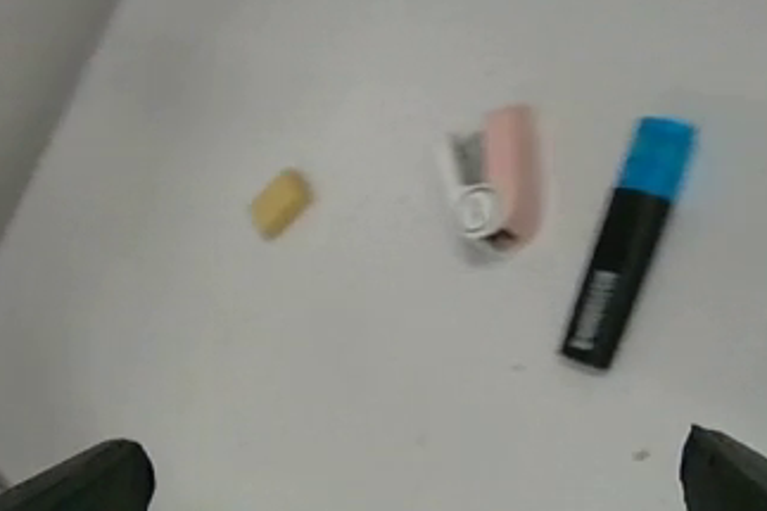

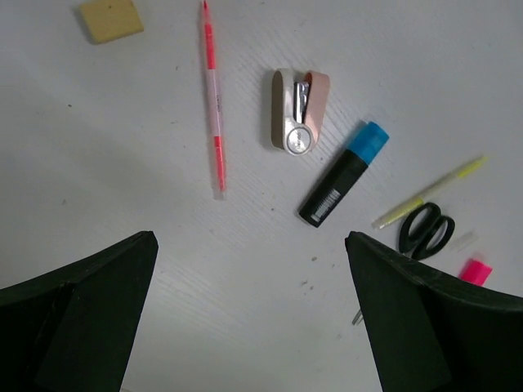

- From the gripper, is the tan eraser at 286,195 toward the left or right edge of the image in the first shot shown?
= left
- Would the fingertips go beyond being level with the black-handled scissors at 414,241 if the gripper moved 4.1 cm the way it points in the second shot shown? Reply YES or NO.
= NO.
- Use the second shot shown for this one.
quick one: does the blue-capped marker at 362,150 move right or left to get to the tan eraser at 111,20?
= left
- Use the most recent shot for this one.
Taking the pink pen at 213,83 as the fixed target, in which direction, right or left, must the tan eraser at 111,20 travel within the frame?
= right
